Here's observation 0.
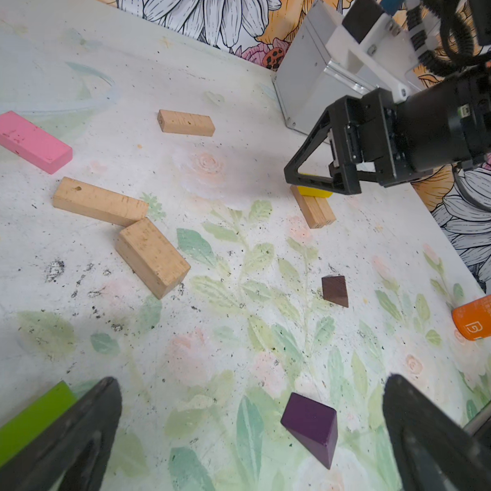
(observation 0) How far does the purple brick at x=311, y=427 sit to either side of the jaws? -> 5.0 cm right
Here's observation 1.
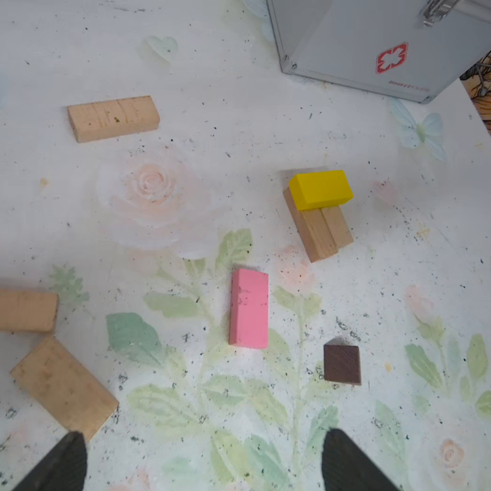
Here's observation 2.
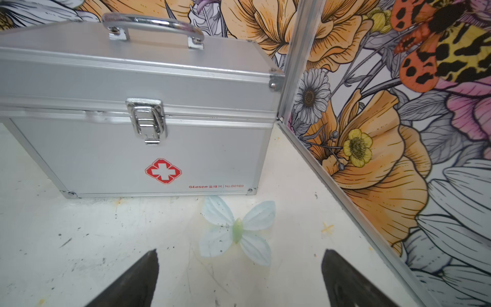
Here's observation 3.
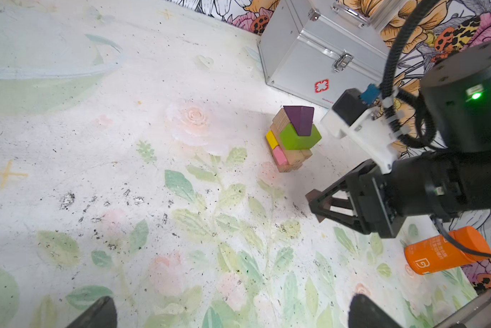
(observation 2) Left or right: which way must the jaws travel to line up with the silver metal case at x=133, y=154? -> left
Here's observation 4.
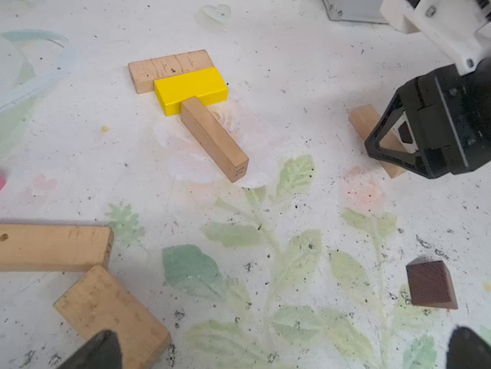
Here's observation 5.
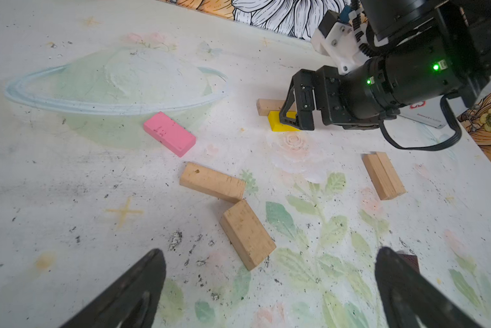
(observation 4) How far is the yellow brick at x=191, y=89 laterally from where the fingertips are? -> 8.3 cm left
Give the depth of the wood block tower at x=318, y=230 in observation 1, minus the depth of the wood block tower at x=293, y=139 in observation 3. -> -6.5 cm
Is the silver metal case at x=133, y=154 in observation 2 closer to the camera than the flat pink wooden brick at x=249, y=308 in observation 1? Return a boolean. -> true
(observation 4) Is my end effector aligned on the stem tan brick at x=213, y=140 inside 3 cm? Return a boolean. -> false
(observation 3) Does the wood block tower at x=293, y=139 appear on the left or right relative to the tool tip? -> right
